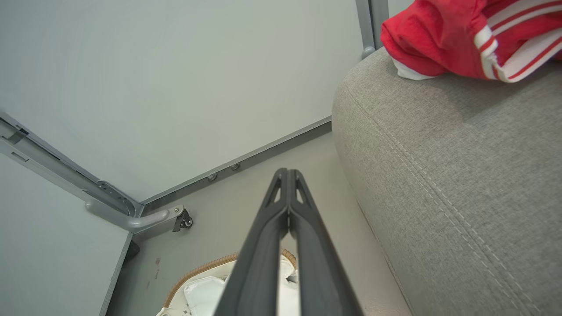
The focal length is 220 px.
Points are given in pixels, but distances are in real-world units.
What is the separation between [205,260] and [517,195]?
675 millimetres

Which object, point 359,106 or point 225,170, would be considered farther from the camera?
point 225,170

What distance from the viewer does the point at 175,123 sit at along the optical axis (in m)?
0.637

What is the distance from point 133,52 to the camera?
50.2 cm

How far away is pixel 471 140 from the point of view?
0.173m

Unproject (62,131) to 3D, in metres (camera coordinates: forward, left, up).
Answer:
(0.589, 0.627, 0.076)

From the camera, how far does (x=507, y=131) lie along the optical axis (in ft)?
0.521

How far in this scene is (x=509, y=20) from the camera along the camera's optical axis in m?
0.156

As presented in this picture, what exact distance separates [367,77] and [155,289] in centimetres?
78.0

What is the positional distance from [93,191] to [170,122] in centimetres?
36.3

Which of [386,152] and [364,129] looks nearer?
[386,152]

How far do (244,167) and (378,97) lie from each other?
62.9cm

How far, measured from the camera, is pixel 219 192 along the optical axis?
0.792 metres

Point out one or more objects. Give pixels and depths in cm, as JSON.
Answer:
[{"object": "seat", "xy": [460, 175], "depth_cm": 16.7}]

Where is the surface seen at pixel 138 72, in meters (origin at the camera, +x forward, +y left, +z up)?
(0.532, 0.359, 0.214)

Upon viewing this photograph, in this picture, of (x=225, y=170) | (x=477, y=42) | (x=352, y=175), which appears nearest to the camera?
(x=477, y=42)

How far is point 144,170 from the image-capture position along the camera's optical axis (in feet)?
2.382

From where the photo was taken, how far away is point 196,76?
0.561 m
